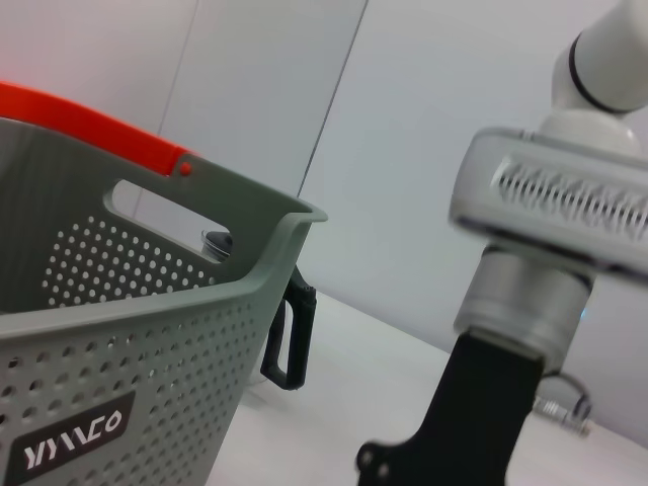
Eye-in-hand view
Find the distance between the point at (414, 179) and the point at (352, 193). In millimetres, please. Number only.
94
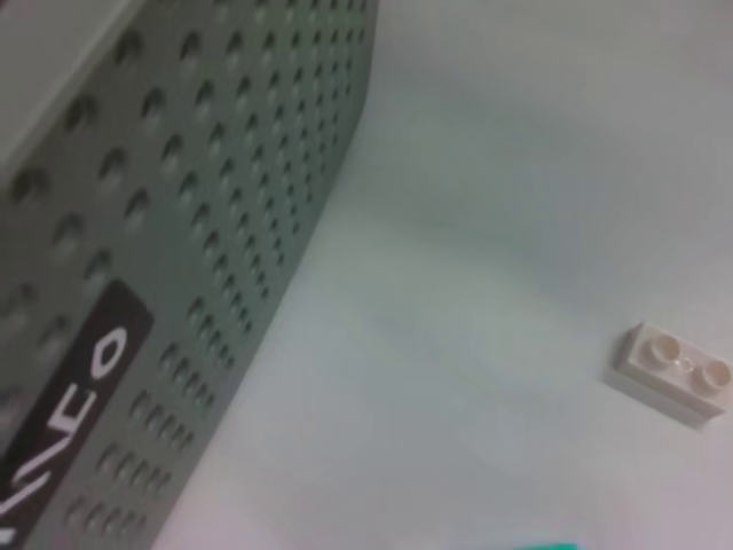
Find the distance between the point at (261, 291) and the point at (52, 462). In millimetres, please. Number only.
79
